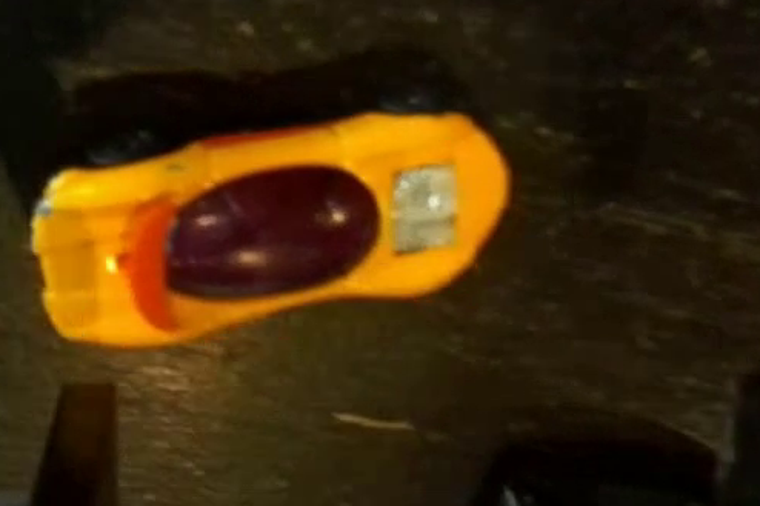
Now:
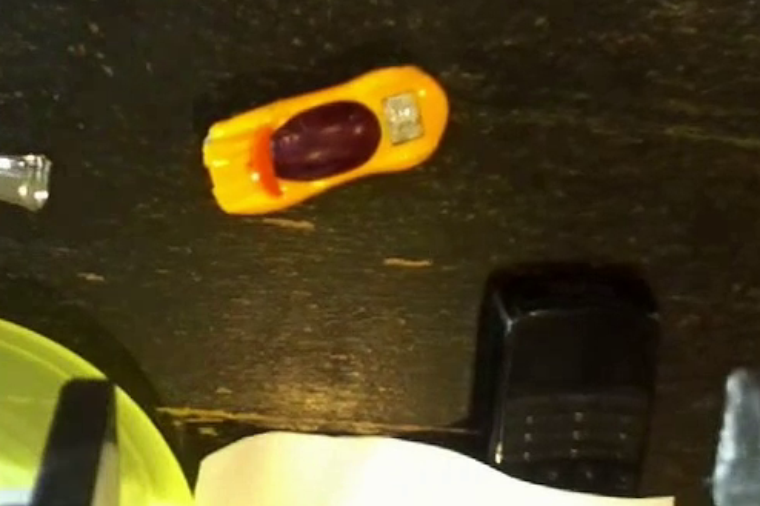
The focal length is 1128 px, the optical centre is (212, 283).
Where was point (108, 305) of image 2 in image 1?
out of view
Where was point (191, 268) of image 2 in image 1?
out of view
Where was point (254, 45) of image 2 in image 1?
[163, 21]
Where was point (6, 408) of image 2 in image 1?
out of view
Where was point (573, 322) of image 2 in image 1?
out of view
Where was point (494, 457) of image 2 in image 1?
out of view
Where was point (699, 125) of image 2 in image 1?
out of view
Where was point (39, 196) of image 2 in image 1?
out of view
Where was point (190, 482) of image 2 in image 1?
out of view
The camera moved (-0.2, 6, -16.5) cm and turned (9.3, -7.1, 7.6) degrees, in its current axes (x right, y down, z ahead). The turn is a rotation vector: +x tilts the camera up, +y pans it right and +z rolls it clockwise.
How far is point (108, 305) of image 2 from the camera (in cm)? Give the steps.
Same point in image 1: out of view, so can't triangulate
Depth by eye: about 36.3 cm
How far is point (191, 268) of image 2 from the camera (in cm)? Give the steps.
Same point in image 1: out of view, so can't triangulate
Depth by eye: about 36.1 cm
